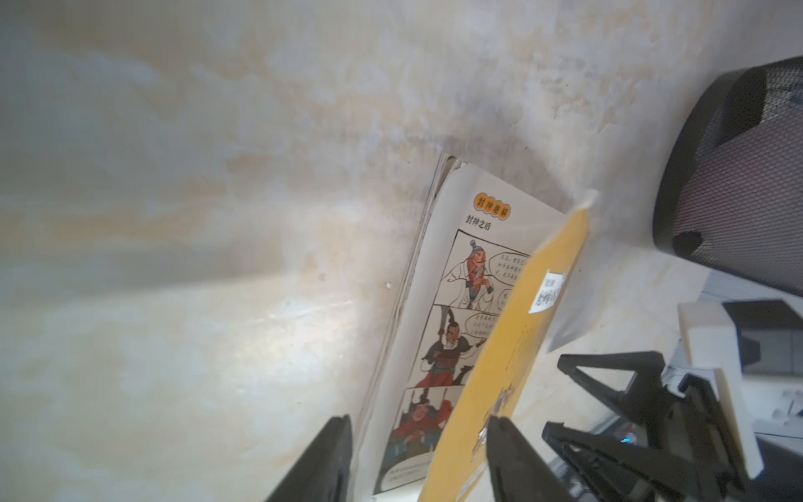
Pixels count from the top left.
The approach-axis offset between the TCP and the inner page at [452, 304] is 86 mm.
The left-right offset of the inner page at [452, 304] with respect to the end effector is 29 mm right.
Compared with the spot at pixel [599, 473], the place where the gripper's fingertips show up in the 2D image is higher.
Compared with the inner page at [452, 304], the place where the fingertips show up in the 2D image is lower.
